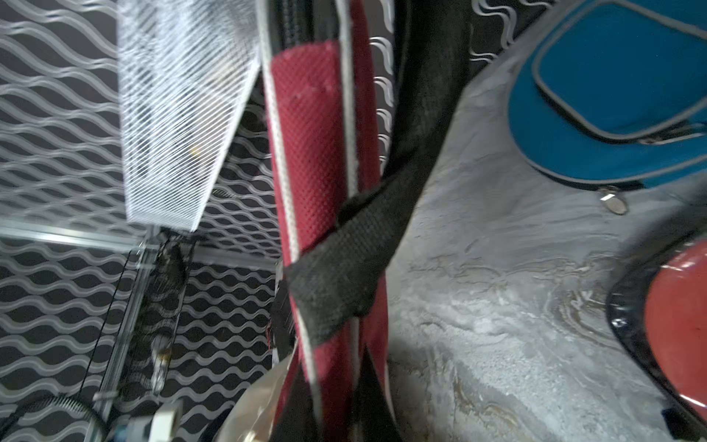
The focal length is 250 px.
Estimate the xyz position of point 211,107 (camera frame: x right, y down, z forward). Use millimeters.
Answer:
(-150, -116, 278)

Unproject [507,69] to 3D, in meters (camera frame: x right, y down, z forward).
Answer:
(0.234, -0.198, 0.354)

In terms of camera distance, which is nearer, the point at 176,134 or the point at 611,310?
the point at 611,310

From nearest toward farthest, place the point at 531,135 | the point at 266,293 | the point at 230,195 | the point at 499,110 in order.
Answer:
the point at 531,135
the point at 499,110
the point at 230,195
the point at 266,293

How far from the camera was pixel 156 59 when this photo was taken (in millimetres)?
234

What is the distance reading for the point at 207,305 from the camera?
797 mm

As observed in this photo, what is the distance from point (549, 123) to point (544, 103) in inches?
0.92

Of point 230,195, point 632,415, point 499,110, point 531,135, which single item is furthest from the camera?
point 230,195

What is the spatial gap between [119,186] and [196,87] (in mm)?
477

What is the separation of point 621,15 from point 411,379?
1.475 feet

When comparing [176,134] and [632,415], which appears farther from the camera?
[176,134]

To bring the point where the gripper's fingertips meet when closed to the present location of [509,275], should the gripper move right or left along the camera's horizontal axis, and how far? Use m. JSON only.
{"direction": "right", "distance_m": 0.193}

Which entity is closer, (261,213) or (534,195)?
(534,195)

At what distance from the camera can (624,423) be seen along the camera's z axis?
0.200 metres

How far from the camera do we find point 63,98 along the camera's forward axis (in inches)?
15.57

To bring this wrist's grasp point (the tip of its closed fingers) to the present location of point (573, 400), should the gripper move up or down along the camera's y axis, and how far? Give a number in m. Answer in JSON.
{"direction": "down", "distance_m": 0.105}

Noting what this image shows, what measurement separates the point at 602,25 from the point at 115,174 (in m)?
0.806

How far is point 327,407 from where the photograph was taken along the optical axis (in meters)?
0.064

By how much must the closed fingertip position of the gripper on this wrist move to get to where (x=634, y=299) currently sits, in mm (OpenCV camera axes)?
(225, 8, 97)

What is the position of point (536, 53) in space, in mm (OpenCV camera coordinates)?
(220, -174, 282)

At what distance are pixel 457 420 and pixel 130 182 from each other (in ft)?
1.772

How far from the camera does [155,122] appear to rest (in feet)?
0.958

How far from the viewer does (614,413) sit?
205 millimetres

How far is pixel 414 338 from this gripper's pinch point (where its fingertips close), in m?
0.324

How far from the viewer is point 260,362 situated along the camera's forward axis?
0.815 meters

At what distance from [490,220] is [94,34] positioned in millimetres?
573

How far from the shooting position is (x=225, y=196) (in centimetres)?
63.6
